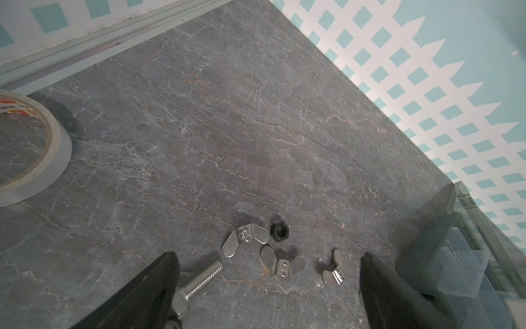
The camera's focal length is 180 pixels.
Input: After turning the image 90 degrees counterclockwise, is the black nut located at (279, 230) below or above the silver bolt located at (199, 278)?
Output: Above
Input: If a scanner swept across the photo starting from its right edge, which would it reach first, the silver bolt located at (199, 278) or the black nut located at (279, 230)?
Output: The black nut
